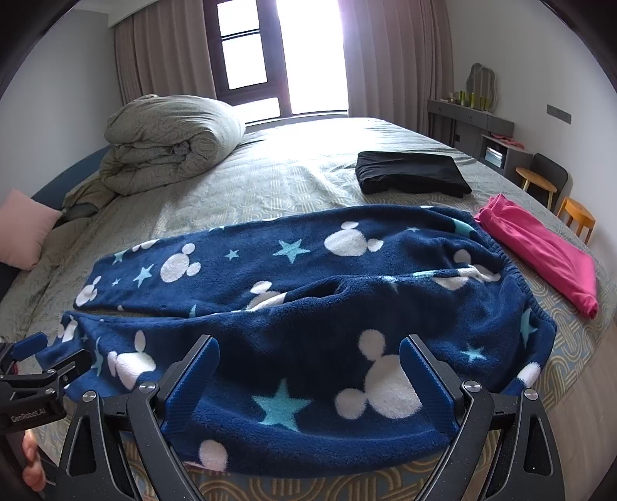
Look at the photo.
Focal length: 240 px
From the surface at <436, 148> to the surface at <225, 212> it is 32in.
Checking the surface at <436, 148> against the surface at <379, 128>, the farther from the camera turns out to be the surface at <379, 128>.
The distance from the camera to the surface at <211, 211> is 21in.
